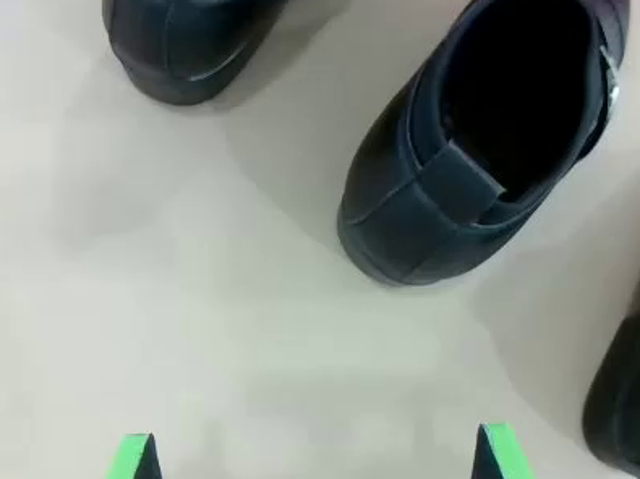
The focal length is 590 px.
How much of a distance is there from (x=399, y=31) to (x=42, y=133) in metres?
0.192

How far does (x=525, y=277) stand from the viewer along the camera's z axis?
0.942ft

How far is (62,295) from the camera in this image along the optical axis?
0.812 ft

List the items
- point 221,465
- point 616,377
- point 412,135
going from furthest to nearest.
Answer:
1. point 616,377
2. point 221,465
3. point 412,135

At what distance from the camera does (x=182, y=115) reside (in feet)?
0.901

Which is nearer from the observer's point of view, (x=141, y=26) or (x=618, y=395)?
(x=141, y=26)

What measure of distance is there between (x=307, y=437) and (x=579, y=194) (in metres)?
0.194

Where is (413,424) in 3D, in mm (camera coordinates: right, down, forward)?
(44, 86, 262)

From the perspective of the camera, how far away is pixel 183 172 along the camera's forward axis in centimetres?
26.9

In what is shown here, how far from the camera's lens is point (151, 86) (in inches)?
10.17

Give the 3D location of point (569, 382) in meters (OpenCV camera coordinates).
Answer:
(0.130, 0.073, 0.280)

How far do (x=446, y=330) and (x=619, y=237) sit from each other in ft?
0.398

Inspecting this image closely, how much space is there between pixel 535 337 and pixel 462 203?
0.415 ft

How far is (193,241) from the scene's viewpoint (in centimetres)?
26.3

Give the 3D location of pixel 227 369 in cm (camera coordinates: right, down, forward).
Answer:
(-4.1, 5.7, 25.4)

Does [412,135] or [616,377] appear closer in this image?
[412,135]

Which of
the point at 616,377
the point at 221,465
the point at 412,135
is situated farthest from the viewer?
the point at 616,377

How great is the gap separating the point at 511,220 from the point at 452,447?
122mm

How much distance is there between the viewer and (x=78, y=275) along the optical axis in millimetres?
251

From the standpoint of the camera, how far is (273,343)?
10.21 inches

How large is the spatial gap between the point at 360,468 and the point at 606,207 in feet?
0.642

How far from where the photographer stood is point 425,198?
7.73 inches
